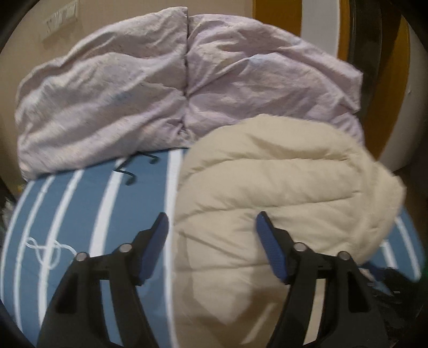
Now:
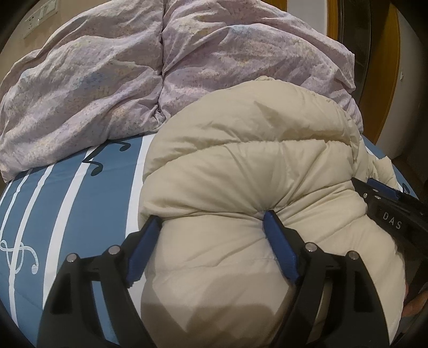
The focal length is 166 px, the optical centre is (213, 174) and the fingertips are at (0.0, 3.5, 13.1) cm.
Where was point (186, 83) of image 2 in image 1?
[208, 107]
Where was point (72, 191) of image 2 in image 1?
[109, 197]
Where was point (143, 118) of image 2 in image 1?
[170, 136]
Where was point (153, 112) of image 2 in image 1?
[178, 130]
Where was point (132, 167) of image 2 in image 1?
[164, 180]
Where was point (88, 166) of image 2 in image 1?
[121, 175]
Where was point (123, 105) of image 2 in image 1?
[153, 123]
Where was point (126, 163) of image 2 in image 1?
[158, 176]
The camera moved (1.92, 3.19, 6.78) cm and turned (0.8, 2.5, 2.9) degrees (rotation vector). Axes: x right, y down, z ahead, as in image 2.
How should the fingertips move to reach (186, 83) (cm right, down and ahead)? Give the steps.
Same point in image 1: (208, 107)
Lens distortion: too large to triangulate
Depth by eye ≈ 27.6 cm
Right of the camera ≈ -5.1 cm
Down from the camera ≈ -17.2 cm
Offset = (right, down, depth) - fingertips = (-5.1, -17.2, 27.6) - (0.0, 3.5, 13.1) = (-5.1, -20.7, 14.5) cm
Between the fingers? no
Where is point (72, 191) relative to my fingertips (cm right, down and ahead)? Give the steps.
Same point in image 1: (109, 197)
Lens distortion: too large to triangulate
Depth by eye ≈ 19.4 cm
Right of the camera ≈ -22.9 cm
Down from the camera ≈ 2.7 cm
Offset = (right, down, depth) - fingertips = (-22.9, 2.7, 19.4) - (0.0, 3.5, 13.1) = (-22.9, -0.8, 6.3) cm
Between the fingers? no
